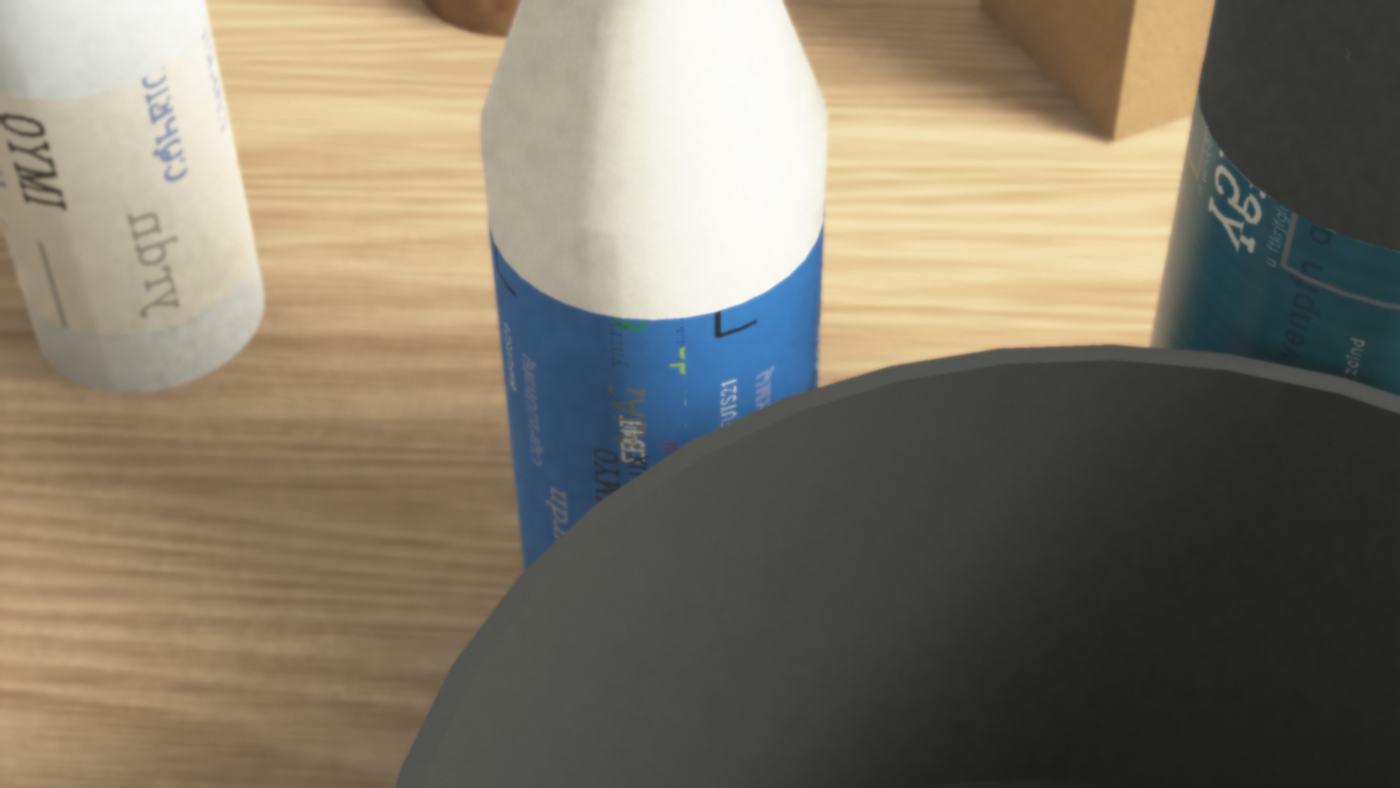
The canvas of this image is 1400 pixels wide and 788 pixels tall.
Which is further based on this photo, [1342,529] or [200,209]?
[200,209]

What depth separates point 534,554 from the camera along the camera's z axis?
35.3 cm

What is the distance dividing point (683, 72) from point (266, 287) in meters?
0.18

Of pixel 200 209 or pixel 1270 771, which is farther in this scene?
pixel 200 209

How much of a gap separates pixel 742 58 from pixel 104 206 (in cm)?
15.1

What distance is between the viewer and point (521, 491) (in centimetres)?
34.6

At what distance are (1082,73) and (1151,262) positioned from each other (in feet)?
0.17

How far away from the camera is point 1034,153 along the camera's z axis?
1.529 ft

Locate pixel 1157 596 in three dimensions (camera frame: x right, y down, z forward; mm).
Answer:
(66, 29, 318)

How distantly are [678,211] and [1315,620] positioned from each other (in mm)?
107

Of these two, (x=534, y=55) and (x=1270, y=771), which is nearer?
(x=534, y=55)

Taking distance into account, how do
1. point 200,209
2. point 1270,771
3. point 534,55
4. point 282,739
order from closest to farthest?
point 534,55 → point 1270,771 → point 282,739 → point 200,209

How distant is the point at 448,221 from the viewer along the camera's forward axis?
453 millimetres

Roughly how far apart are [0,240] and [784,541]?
0.22 metres

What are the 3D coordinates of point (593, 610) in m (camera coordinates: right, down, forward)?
(-0.013, 0.027, 0.276)

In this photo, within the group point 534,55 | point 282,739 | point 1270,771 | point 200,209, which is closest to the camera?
point 534,55

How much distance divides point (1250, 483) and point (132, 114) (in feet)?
0.64

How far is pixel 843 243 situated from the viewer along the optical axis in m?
0.45

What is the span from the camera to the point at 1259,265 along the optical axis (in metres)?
0.29

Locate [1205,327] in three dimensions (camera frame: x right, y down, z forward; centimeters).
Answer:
(6.9, -0.9, 30.3)

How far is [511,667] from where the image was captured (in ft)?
0.86

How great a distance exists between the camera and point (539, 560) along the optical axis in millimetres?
265

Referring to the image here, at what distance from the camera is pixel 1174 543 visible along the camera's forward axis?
1.017 ft
